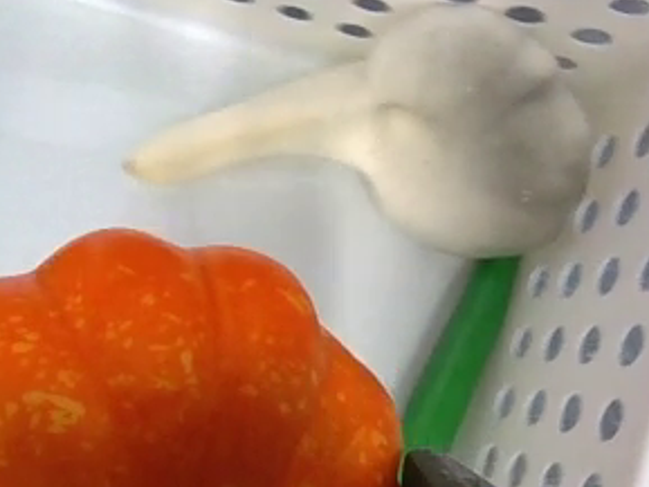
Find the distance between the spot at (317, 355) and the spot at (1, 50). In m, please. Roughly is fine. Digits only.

0.16

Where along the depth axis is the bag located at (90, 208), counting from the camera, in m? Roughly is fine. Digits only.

not in this picture

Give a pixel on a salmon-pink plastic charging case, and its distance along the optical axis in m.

no salmon-pink plastic charging case in this image

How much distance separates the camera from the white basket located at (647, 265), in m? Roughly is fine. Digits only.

0.20

